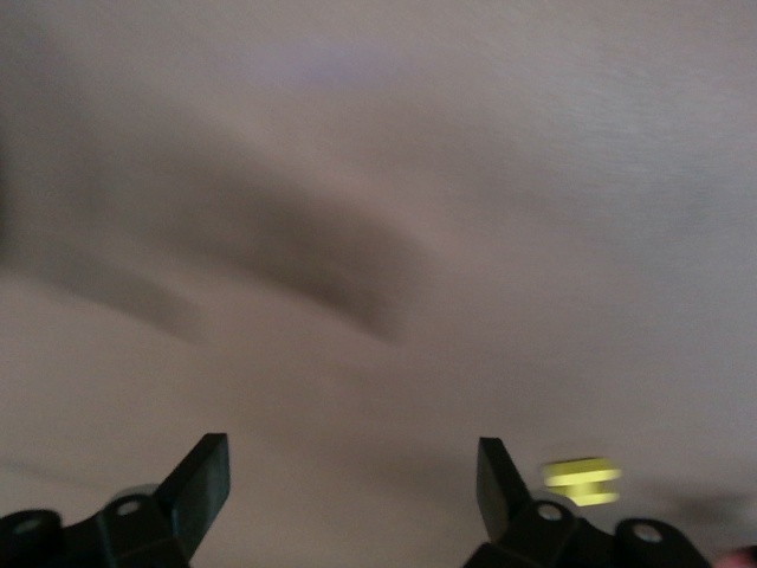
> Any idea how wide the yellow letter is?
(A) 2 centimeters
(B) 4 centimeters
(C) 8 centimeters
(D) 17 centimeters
B
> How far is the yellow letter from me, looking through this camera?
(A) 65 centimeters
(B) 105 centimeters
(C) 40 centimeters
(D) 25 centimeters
D
